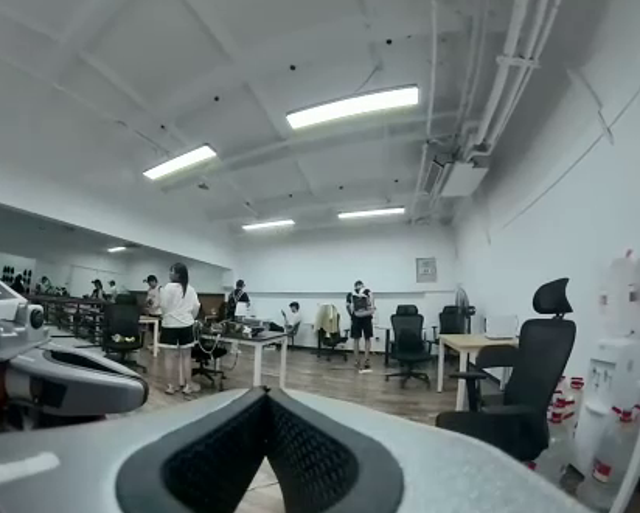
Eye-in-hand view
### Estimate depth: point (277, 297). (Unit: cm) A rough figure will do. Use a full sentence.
The estimated depth of point (277, 297) from the camera is 572 centimetres.

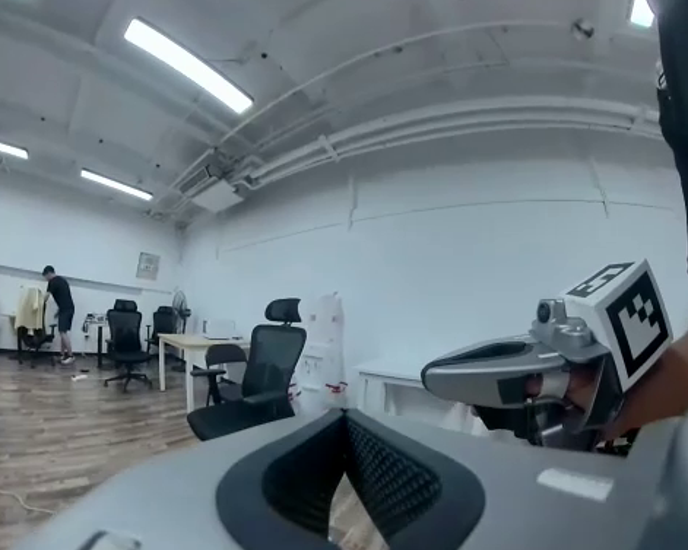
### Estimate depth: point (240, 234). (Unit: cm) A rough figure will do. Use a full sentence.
The estimated depth of point (240, 234) from the camera is 322 centimetres.

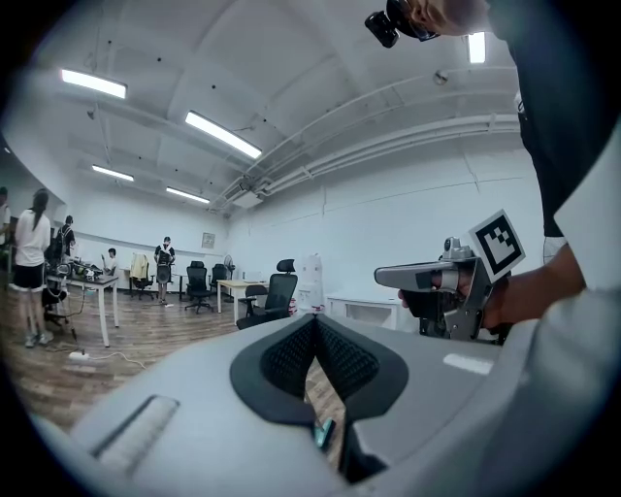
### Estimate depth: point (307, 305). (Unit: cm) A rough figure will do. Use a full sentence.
The estimated depth of point (307, 305) from the camera is 221 centimetres.

